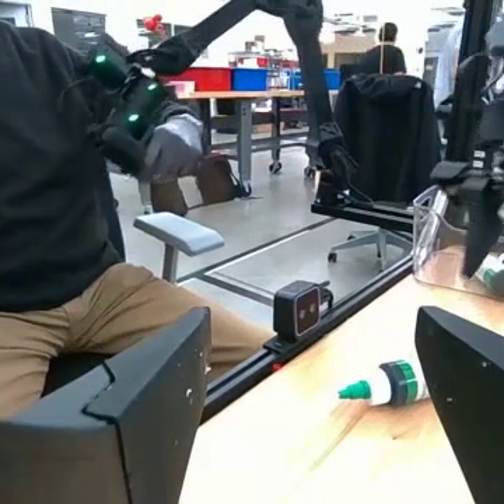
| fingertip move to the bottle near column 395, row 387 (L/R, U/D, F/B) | right 8 cm; down 17 cm; forward 20 cm |
